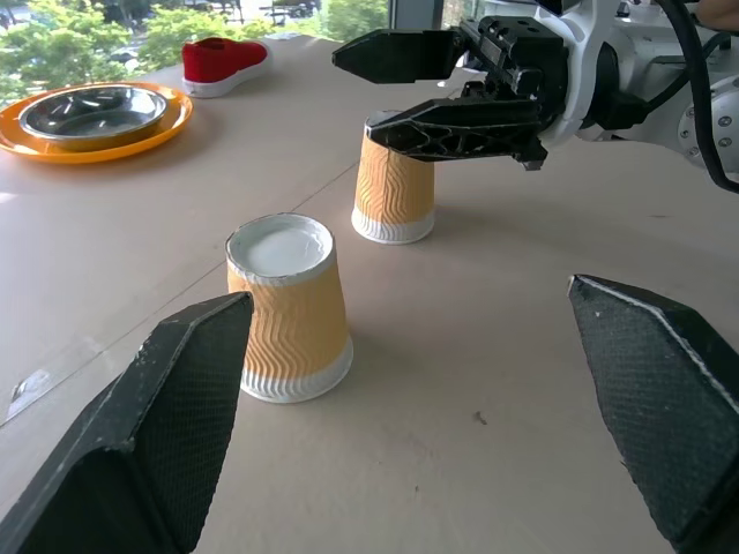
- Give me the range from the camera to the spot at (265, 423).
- 9.3 inches
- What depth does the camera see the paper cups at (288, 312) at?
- 8.8 inches
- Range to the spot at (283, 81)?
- 24.8 inches
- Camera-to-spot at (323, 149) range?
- 18.9 inches
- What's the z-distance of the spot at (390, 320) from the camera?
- 11.7 inches
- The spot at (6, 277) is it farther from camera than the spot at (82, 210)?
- no
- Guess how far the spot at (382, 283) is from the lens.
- 12.9 inches
